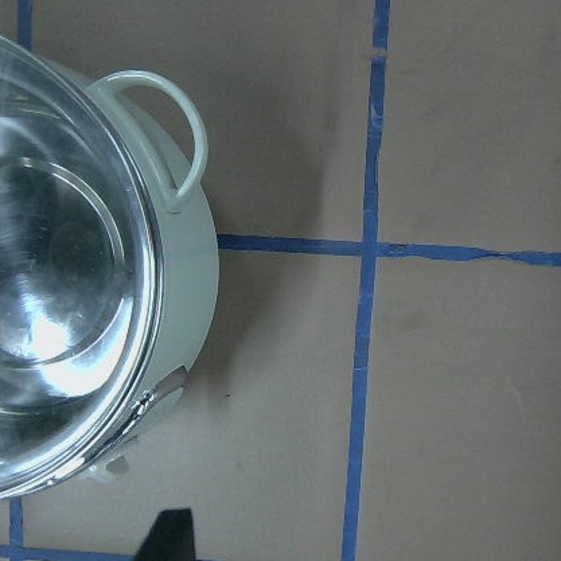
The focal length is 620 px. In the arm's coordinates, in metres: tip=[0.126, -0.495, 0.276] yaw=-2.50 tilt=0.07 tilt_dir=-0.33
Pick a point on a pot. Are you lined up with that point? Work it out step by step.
Pot: at (59, 240)
Going straight down, the gripper lands at: (368, 363)
Error right in the image ≈ -0.196 m
Error up in the image ≈ 0.087 m
Image right, in the arm's axes = (cos(yaw), sin(yaw)) = (cos(-2.50), sin(-2.50)) = (-0.801, -0.598)
Image up, in the arm's axes = (-sin(yaw), cos(yaw)) = (0.598, -0.801)
Move = error right × image right + error up × image up = -0.196 × (-0.801, -0.598) + 0.087 × (0.598, -0.801) = (0.209, 0.048) m
Goal = tip + move = (0.126, -0.495) + (0.209, 0.048) = (0.335, -0.447) m
Distance to move = √(0.209² + 0.048²) = 0.214 m
Lined up (within 0.02 m)? 0.214 ≥ 0.02, so no
